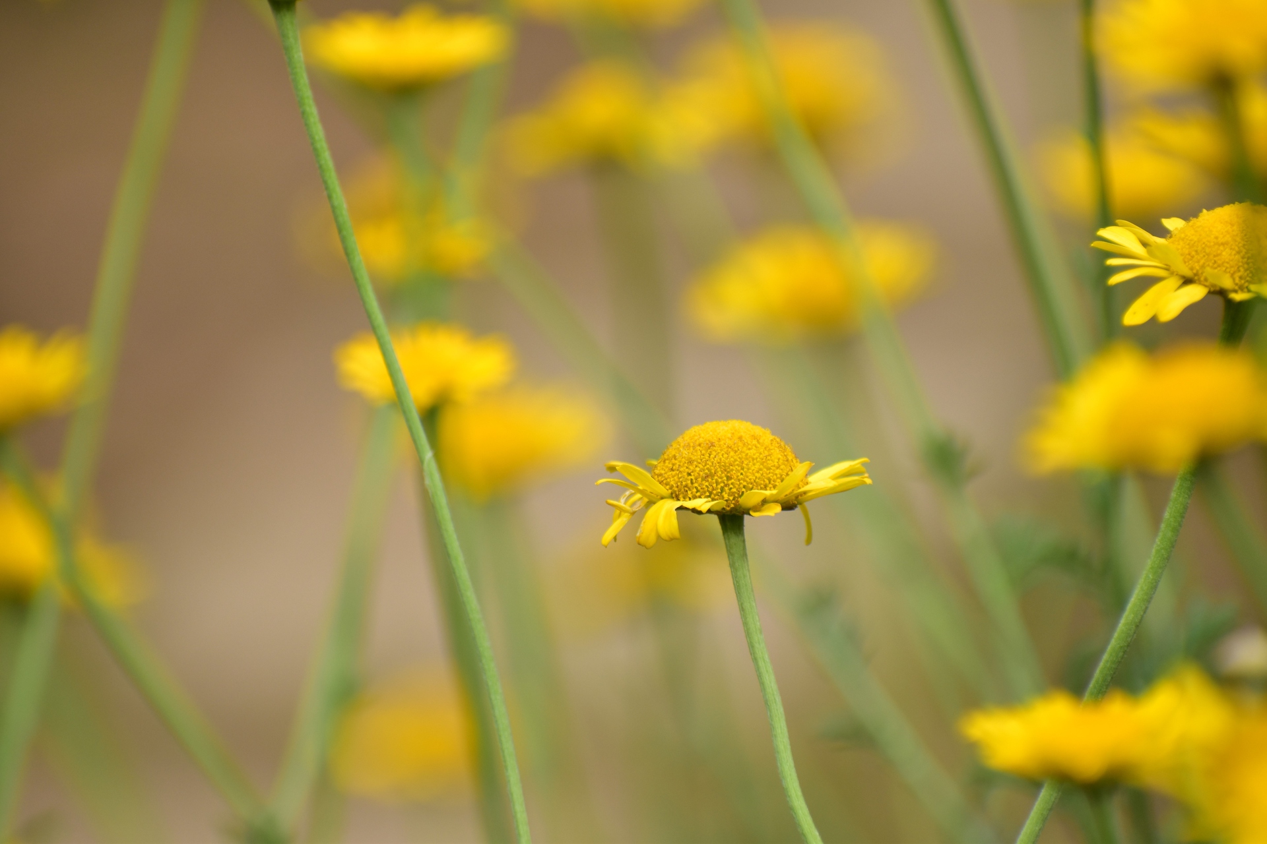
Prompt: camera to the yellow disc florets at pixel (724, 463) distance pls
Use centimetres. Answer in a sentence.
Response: I'd say 16.6 cm.

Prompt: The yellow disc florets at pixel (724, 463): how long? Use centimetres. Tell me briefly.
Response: About 1.6 cm.

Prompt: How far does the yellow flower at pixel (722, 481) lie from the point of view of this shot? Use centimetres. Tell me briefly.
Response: Approximately 16.6 cm.

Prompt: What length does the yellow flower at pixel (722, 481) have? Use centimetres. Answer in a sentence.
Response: It's 3.0 cm long.

